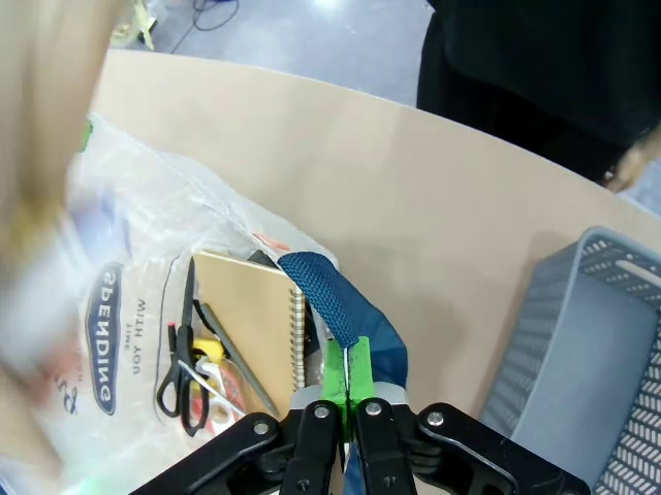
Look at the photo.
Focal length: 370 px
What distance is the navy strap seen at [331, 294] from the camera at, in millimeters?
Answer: ~134 mm
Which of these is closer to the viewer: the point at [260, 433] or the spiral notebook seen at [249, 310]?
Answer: The point at [260, 433]
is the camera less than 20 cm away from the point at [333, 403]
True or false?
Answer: True
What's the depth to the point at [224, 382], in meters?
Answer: ~0.336 m
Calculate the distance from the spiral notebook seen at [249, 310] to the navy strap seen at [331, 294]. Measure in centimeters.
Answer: ~21.1 cm
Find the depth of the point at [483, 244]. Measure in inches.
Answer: ~13.4 in
